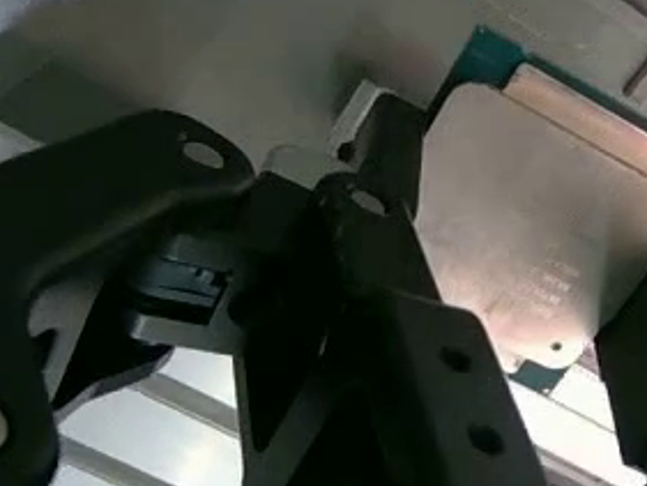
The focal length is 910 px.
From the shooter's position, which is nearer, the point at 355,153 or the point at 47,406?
the point at 47,406

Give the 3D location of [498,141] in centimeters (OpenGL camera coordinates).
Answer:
(2.6, 1.5, -13.4)

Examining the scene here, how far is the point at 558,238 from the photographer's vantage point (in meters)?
0.139

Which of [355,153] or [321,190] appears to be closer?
[321,190]

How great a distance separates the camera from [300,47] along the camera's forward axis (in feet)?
0.740

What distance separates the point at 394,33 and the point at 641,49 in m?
0.058

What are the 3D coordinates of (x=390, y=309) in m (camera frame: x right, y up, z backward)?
(0.007, -0.006, -0.089)

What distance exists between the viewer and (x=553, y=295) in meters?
0.144

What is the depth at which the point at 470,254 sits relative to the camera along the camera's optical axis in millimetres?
142

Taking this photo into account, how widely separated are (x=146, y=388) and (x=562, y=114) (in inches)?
7.57

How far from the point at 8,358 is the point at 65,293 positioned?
1.7 centimetres

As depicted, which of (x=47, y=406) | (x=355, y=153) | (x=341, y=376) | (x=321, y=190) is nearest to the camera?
(x=47, y=406)

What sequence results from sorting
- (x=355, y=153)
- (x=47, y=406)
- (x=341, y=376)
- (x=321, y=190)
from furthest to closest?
(x=355, y=153), (x=321, y=190), (x=341, y=376), (x=47, y=406)

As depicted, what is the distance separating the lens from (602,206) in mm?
136

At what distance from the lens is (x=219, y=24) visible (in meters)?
0.226

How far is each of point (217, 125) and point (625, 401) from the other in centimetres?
13.8

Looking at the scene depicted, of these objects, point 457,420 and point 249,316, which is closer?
point 457,420

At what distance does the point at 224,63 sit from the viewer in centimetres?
23.1

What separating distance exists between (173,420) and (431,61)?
0.143 metres

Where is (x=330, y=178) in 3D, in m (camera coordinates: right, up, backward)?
(0.001, 0.008, -0.115)

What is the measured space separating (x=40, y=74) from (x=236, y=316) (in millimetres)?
146

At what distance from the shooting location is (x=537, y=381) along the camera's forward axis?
0.154 m

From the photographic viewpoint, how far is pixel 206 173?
106 mm
